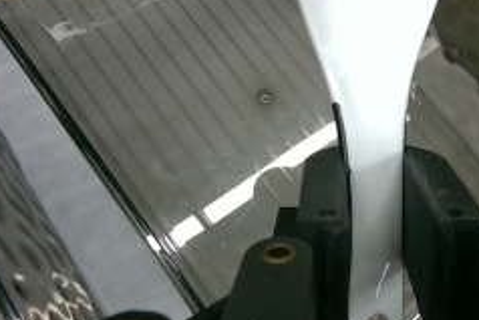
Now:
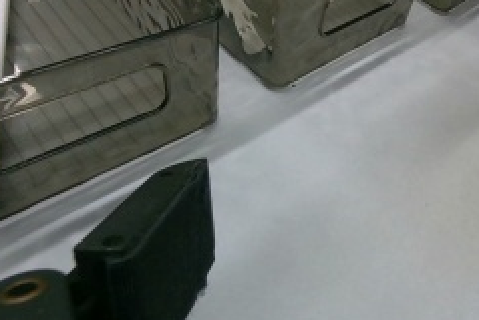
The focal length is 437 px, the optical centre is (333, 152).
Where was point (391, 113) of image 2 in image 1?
out of view
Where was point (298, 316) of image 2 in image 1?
out of view
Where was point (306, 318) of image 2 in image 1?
out of view
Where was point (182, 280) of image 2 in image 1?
on the gripper
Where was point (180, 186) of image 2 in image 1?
on the gripper
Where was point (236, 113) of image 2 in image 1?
out of view
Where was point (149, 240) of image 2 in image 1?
on the gripper
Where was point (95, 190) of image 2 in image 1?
out of view
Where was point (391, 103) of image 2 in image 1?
out of view
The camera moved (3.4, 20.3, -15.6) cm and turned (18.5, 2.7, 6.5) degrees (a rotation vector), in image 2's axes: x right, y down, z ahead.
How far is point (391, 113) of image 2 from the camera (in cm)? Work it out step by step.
Same point in image 1: out of view, so can't triangulate
Estimated depth ≈ 29.7 cm
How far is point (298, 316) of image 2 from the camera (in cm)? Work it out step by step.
Same point in image 1: out of view, so can't triangulate
Estimated depth ≈ 20.1 cm
